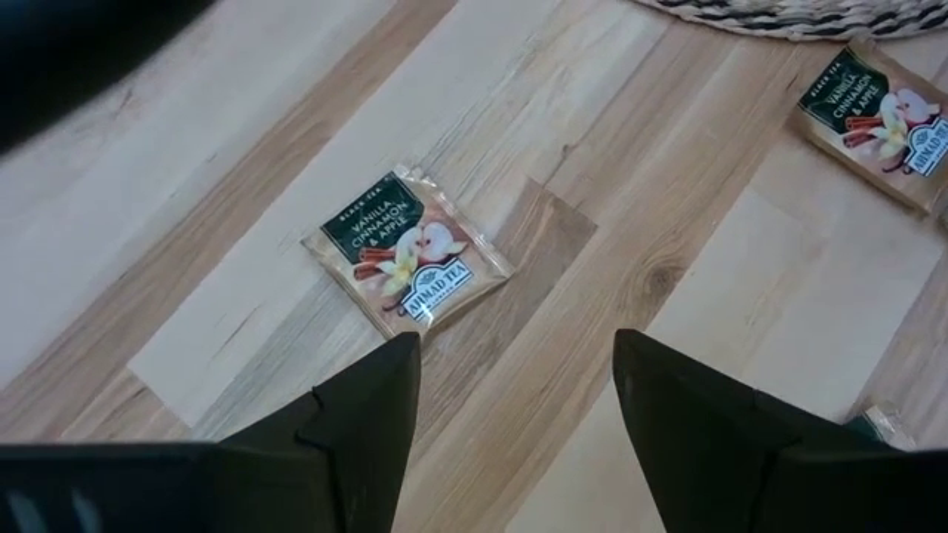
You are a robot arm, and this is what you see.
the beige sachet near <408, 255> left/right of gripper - Left
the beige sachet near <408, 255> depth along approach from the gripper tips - 11.1 centimetres
